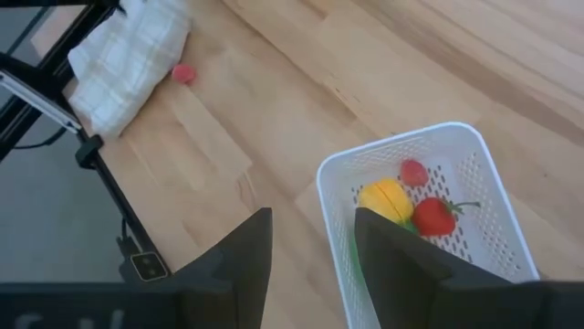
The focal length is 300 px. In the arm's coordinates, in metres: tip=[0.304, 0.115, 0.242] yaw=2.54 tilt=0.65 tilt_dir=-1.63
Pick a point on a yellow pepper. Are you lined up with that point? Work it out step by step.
Yellow pepper: pixel (384, 197)
Spot straight below the gripper: (379, 221)
Offset right in the picture ~ 0.010 m
Offset up in the picture ~ 0.024 m
Picture right, in the arm's axes = (cos(yaw), sin(yaw)) = (cos(2.54), sin(2.54)) = (-0.824, 0.566)
Picture up, in the arm's axes = (-sin(yaw), cos(yaw)) = (-0.566, -0.824)
Move = offset right * picture right + offset up * picture up = 0.010 * (-0.824, 0.566) + 0.024 * (-0.566, -0.824) = (-0.022, -0.014) m
Target = tip + move = (0.304, 0.115) + (-0.022, -0.014) = (0.282, 0.101) m
Length of the move = sqrt((-0.022)**2 + (-0.014)**2) = 0.026 m
Lined up (within 0.02 m)? 0.026 >= 0.02, so no
